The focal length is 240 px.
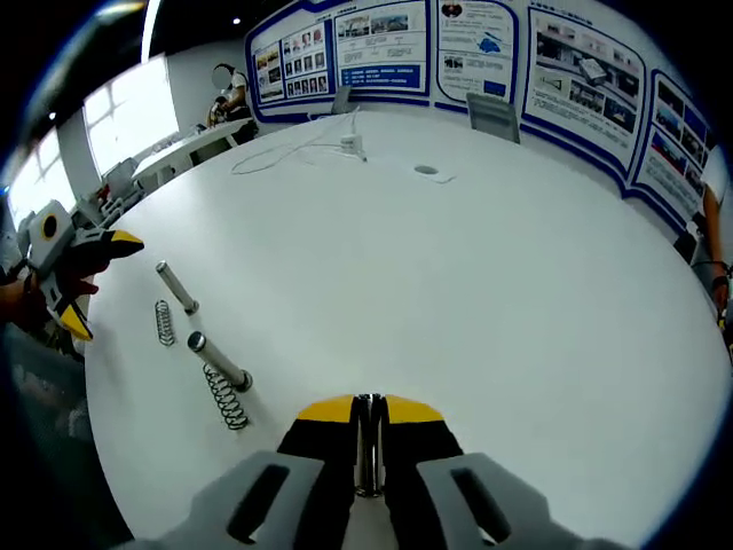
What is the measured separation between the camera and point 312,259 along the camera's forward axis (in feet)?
0.737

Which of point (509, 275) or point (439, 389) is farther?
point (509, 275)

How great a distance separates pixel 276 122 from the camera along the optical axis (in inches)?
123.48

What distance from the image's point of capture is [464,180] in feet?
1.157

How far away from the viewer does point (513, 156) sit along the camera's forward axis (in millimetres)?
504

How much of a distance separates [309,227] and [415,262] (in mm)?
126

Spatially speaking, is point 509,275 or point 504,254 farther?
point 504,254

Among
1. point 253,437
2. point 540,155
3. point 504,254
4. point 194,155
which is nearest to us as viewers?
point 253,437

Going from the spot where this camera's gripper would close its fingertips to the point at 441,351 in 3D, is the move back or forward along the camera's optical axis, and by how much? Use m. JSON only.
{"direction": "forward", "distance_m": 0.033}

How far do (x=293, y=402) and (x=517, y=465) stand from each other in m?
0.150

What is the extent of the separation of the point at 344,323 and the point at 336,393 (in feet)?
0.176

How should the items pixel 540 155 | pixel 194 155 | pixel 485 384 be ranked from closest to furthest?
pixel 485 384 < pixel 540 155 < pixel 194 155

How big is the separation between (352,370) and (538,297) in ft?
0.583

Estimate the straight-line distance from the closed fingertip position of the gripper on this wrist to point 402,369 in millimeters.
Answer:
31

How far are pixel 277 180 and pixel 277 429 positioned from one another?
0.380 meters

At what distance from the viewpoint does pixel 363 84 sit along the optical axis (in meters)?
1.894

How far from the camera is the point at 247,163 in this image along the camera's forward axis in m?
0.474

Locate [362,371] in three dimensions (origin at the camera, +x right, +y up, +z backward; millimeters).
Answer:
(-6, -57, -151)

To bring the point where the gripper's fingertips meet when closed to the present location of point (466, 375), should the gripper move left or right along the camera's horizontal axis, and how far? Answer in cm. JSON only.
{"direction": "right", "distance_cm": 6.0}

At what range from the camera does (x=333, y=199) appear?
30.5cm

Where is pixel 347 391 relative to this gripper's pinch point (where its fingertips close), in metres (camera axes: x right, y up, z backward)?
(-0.019, -0.006, -0.016)

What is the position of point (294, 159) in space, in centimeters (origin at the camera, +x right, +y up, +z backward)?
(-16.0, 26.2, -44.2)

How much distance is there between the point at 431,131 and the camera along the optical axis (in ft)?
2.041

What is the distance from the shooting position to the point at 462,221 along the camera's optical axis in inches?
10.45

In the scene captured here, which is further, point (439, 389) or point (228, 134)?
point (228, 134)

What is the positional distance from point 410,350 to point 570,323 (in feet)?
0.514

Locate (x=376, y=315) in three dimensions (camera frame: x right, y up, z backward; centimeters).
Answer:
(0.4, -2.3, -18.1)
